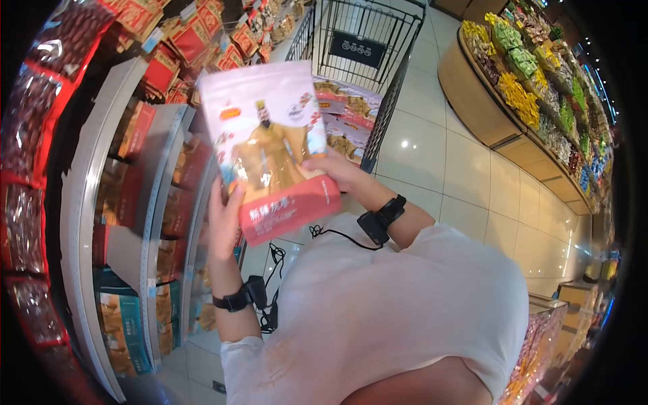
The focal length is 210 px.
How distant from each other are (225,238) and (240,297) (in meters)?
0.119

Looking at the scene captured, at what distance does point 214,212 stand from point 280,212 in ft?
0.411

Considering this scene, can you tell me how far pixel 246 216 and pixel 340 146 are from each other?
0.695 metres

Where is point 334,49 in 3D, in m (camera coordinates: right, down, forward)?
(0.125, -0.817, 0.928)

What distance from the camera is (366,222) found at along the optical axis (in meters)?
0.393

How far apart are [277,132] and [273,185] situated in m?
0.099

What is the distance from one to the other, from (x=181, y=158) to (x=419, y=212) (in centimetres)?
90.8

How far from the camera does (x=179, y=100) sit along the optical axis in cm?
84.8

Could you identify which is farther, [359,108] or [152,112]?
[359,108]

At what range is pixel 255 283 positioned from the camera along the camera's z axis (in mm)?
361

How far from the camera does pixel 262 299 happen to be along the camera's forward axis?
14.66 inches

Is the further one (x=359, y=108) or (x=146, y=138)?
(x=359, y=108)

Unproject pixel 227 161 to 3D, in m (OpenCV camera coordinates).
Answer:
(-0.147, -0.064, 0.336)

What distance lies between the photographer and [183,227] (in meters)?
0.855

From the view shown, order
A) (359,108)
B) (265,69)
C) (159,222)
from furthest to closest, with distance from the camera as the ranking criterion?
1. (359,108)
2. (159,222)
3. (265,69)

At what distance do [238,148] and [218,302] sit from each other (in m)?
0.287

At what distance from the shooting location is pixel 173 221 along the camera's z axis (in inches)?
30.83

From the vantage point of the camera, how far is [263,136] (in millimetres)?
357

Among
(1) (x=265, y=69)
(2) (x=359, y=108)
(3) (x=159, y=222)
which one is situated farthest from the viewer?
(2) (x=359, y=108)

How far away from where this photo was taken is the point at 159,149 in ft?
1.969

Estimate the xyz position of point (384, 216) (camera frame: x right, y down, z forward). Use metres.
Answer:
(0.140, 0.036, 0.386)

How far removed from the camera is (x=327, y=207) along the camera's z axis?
0.445m
